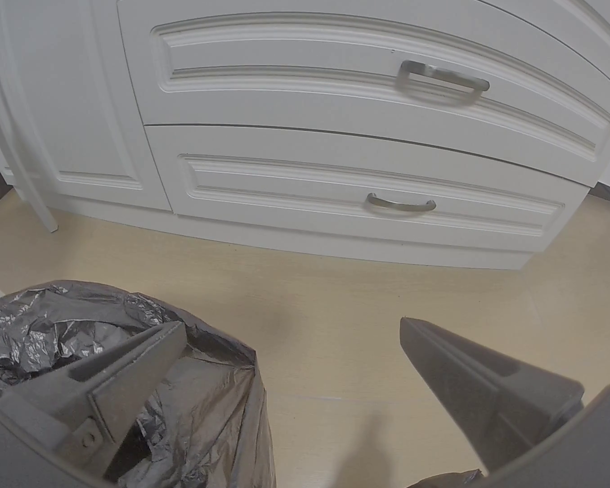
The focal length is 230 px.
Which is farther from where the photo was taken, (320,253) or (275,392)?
(320,253)

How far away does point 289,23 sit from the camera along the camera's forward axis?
173mm

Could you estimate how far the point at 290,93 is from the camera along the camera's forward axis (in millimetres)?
232

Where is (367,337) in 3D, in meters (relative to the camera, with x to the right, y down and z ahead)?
(0.103, 0.155, 0.374)

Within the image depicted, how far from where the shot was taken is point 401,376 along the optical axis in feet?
1.09

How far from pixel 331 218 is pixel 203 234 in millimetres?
267

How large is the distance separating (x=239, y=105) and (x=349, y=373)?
404mm

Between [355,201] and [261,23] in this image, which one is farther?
[355,201]

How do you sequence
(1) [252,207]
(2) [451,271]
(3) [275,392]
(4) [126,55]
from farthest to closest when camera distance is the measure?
(2) [451,271] → (1) [252,207] → (3) [275,392] → (4) [126,55]

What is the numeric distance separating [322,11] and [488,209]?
1.241 ft

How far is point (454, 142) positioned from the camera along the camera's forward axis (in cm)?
25.5

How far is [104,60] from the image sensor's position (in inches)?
7.42

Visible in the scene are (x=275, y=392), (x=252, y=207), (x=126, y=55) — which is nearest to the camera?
(x=126, y=55)

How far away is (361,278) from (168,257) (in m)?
0.39

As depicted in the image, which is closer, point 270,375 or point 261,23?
point 261,23

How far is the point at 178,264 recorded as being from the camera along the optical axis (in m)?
0.43

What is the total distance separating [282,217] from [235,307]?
175 mm

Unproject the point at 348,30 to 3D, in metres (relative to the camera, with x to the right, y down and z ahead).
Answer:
(0.049, -0.211, 0.175)

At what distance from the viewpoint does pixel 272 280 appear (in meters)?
0.43

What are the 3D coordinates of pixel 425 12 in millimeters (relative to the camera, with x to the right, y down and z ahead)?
(128, -223, 149)

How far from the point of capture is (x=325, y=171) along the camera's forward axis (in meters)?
0.32

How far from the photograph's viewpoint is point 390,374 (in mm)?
336

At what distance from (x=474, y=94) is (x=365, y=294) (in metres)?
0.35
